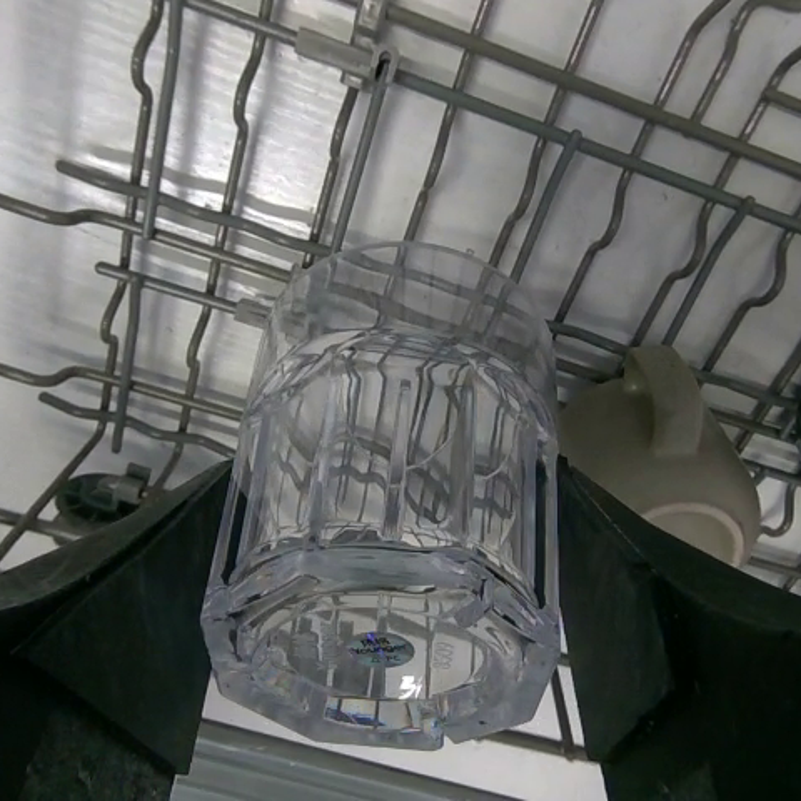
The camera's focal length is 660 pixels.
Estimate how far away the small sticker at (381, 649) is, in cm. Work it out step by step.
True span ≈ 1.1 cm
Edges: (349, 649), (413, 649)
Apparent span = 413 - 349 = 64 px
Depth = focal length * true span / apparent span = 660 * 1.1 / 64 = 11.3 cm
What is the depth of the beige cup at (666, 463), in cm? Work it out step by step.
True span ≈ 7.1 cm
Edges: (603, 382), (743, 563)
Apparent span = sqrt((743 - 603)^2 + (563 - 382)^2) = 229 px
Depth = focal length * true span / apparent span = 660 * 7.1 / 229 = 20.5 cm
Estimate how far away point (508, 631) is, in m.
0.112
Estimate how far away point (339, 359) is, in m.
0.126
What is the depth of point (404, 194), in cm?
20.8
